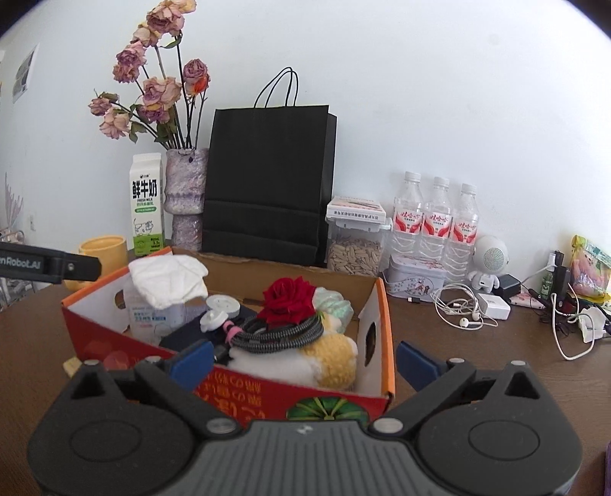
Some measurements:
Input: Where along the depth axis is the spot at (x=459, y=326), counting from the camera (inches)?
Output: 16.2 in
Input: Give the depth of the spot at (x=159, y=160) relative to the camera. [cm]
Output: 54.4 cm
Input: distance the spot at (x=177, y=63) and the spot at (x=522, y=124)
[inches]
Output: 35.5 in
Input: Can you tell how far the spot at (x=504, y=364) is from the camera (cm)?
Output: 31.3 cm
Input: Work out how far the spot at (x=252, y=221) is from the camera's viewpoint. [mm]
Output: 554 mm
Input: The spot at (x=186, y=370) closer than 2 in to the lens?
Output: no
